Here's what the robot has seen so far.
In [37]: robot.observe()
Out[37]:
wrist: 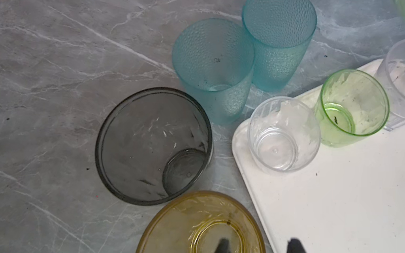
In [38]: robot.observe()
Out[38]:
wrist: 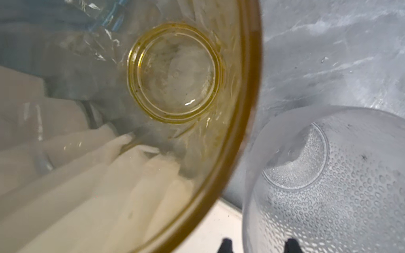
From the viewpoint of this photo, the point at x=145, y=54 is 0.182 meters away.
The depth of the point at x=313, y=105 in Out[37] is 0.339 meters.
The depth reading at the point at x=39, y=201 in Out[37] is 0.360 meters.
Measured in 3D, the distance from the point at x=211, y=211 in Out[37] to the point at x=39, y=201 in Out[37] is 0.244 meters.
